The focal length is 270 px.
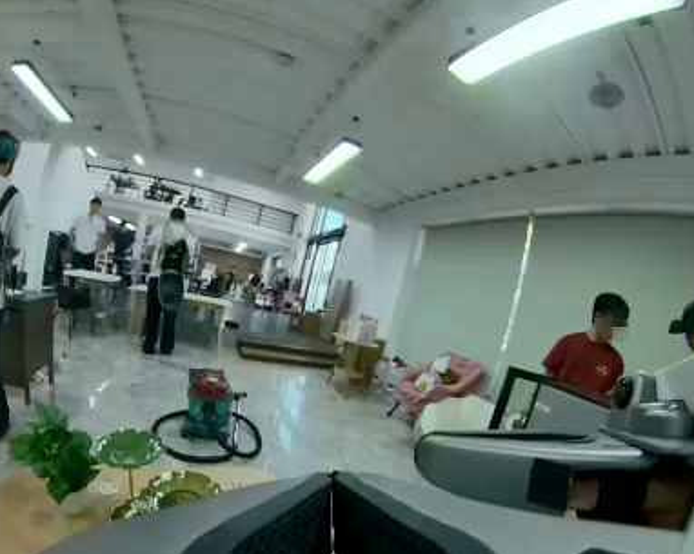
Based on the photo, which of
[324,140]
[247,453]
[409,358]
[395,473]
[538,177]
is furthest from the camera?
[409,358]

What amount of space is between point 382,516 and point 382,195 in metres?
4.614

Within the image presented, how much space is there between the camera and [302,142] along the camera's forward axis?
3.178 meters

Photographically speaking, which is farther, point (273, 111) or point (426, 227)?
point (426, 227)

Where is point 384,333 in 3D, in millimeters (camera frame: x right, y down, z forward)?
(583, 861, 4182)

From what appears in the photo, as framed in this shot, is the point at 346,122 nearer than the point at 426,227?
Yes

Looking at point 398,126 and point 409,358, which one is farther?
point 409,358

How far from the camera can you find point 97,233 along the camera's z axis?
127.51 inches

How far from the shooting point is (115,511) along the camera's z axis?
1.345 feet

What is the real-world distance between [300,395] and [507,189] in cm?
328.5

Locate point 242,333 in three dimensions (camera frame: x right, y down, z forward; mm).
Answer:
(-1756, 905, 4344)

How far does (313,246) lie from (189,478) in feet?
18.540

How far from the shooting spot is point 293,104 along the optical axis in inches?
102.99

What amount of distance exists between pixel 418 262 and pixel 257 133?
2857 mm

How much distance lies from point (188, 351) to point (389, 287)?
123.24 inches

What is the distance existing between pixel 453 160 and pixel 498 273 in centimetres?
136.5

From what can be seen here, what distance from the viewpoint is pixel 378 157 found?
3304 mm

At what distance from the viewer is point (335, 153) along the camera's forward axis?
2729 mm

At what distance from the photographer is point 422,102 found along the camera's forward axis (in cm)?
221.5

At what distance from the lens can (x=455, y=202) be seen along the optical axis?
3.596 meters

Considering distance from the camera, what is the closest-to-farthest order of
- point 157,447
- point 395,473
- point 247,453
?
1. point 157,447
2. point 247,453
3. point 395,473

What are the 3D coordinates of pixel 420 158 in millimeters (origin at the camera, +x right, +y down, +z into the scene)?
(837, -1374, 3126)

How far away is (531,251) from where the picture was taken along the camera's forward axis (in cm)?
276.2
